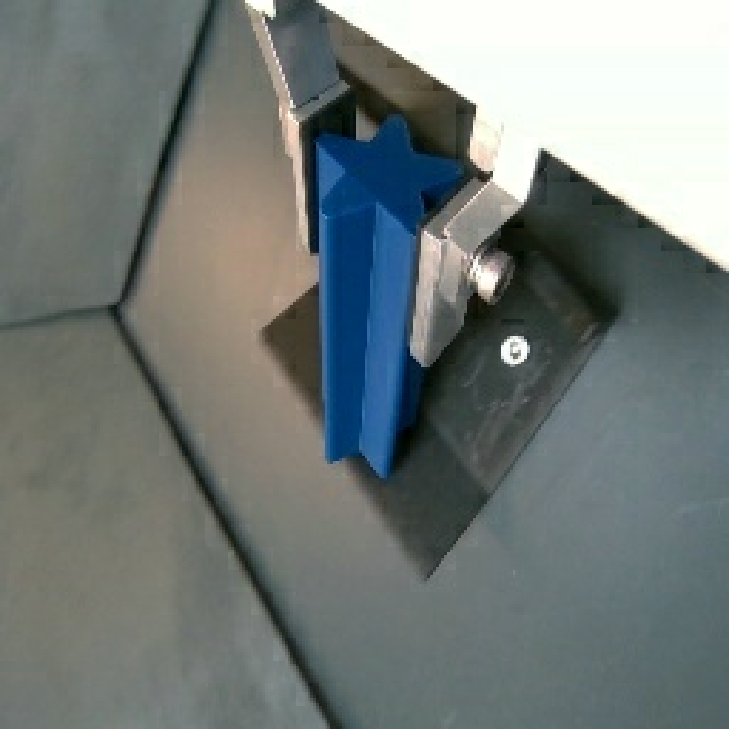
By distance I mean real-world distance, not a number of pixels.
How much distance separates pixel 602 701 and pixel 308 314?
0.604 feet

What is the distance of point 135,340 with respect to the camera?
1.173 ft

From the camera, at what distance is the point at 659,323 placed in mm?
164

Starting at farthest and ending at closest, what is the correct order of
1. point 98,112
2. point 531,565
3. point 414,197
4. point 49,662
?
point 98,112
point 49,662
point 531,565
point 414,197

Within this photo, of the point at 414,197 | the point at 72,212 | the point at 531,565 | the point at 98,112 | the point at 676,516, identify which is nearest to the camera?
the point at 414,197

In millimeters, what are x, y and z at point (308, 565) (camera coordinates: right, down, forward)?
(-29, 91, 268)

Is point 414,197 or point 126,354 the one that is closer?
point 414,197

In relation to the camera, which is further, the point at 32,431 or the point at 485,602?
the point at 32,431

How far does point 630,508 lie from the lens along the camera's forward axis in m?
0.172

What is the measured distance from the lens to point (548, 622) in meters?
0.192

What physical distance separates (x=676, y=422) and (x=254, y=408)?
0.221 metres

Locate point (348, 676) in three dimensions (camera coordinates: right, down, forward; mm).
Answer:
(-4, 136, 256)

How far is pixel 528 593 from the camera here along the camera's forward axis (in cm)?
19.6

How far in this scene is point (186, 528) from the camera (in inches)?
11.76

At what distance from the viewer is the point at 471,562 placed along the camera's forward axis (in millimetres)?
210

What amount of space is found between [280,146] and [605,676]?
0.834ft

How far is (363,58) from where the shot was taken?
225mm

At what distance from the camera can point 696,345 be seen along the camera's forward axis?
15.8 centimetres

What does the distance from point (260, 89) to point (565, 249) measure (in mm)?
188

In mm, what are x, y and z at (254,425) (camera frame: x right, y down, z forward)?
(-65, 30, 286)

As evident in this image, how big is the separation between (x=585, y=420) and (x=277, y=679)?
20.6 cm

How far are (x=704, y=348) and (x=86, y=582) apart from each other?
0.345m

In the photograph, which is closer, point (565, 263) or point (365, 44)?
point (565, 263)
